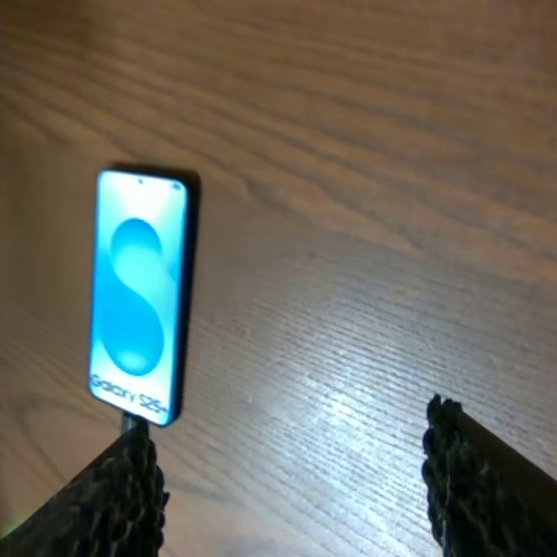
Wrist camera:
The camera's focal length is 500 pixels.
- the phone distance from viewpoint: 30.1 cm.
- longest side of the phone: 15.7 cm.
